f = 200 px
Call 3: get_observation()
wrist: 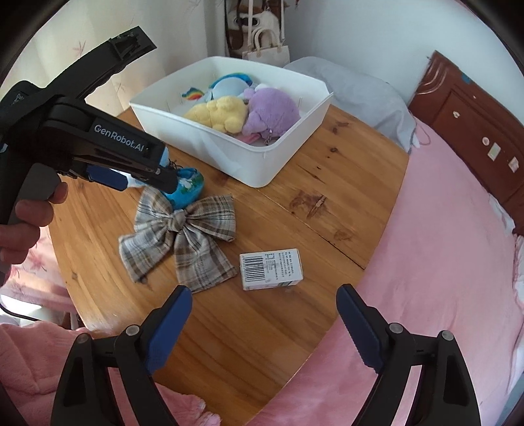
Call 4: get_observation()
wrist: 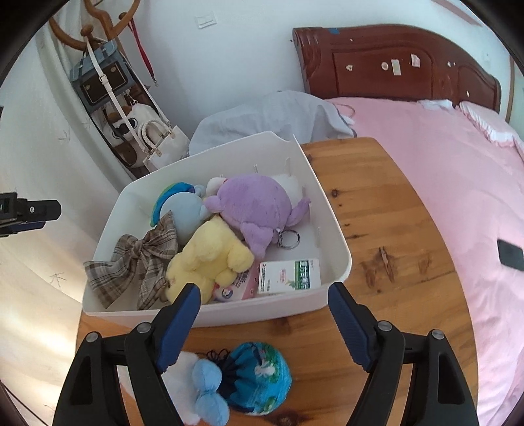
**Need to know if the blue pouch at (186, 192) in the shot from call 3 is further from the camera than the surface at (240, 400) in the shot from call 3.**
Yes.

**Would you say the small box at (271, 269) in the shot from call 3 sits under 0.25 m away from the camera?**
Yes.

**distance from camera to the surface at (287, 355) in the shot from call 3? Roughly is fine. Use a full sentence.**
The camera's distance to the surface at (287, 355) in the shot from call 3 comes out to 0.18 m.

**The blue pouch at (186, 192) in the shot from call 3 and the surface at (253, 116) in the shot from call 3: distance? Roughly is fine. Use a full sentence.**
The direct distance between the blue pouch at (186, 192) in the shot from call 3 and the surface at (253, 116) in the shot from call 3 works out to 0.15 m.

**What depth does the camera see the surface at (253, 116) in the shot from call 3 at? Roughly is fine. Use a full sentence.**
From the lens, the surface at (253, 116) in the shot from call 3 is about 0.27 m away.

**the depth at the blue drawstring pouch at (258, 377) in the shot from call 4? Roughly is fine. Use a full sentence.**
The camera depth at the blue drawstring pouch at (258, 377) in the shot from call 4 is 0.14 m.

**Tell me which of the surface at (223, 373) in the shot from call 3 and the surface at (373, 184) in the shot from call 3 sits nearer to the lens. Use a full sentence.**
Out of the surface at (223, 373) in the shot from call 3 and the surface at (373, 184) in the shot from call 3, closest to the camera is the surface at (223, 373) in the shot from call 3.

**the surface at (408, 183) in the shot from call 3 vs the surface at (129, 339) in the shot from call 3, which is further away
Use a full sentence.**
Of the pair the surface at (408, 183) in the shot from call 3 and the surface at (129, 339) in the shot from call 3, the one farther out is the surface at (408, 183) in the shot from call 3.

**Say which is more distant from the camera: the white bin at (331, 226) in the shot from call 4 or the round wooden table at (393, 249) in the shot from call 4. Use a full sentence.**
Ranking the white bin at (331, 226) in the shot from call 4 and the round wooden table at (393, 249) in the shot from call 4 by depth, the farther comes out as the round wooden table.

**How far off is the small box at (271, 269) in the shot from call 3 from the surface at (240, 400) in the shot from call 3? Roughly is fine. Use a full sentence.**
Measured in 3D, the distance from the surface at (240, 400) in the shot from call 3 to the small box at (271, 269) in the shot from call 3 is 0.15 m.

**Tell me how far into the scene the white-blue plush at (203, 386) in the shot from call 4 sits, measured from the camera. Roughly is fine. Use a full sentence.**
The z-distance from the camera to the white-blue plush at (203, 386) in the shot from call 4 is 0.11 m.

